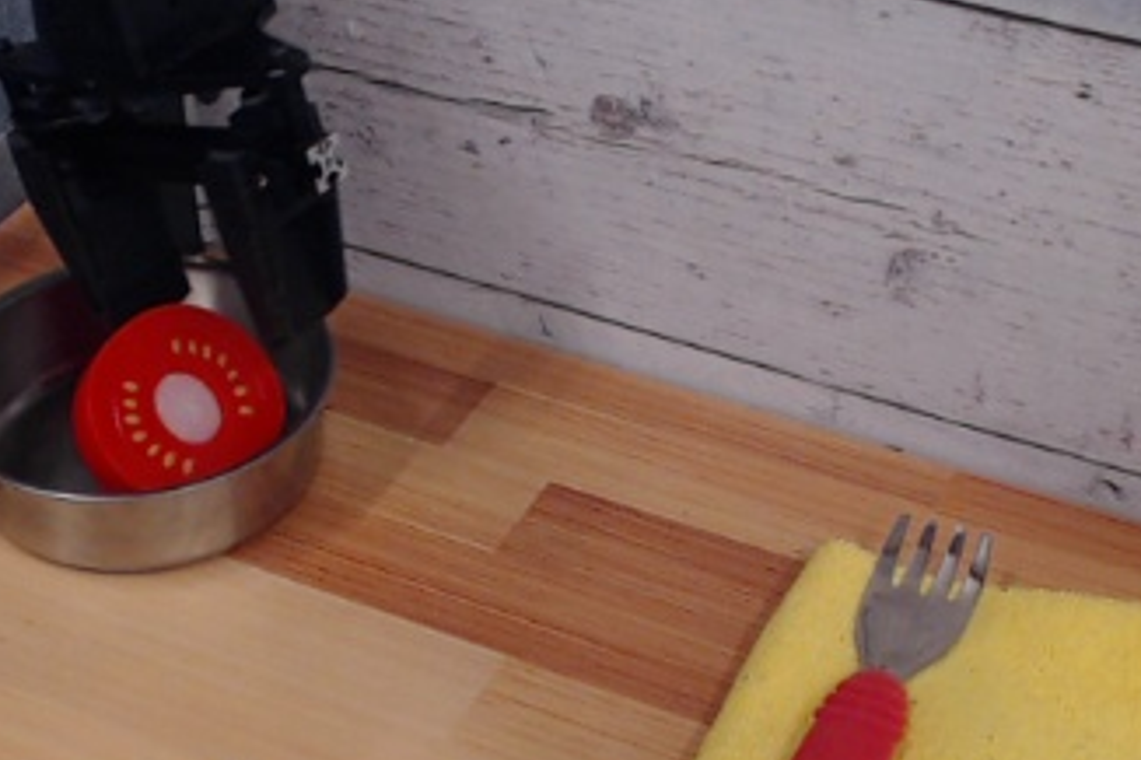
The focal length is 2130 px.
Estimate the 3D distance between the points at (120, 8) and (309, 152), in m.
0.050
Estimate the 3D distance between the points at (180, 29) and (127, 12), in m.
0.016
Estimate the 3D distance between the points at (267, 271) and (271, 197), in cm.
1.7
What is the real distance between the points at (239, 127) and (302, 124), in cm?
1.5
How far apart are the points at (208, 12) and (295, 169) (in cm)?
4.6
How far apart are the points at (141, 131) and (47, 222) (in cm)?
3.7
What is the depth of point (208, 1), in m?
0.479
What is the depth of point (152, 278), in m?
0.535
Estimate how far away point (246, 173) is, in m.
0.464
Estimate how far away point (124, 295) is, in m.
0.529
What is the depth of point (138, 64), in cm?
46.7
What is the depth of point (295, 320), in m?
0.499
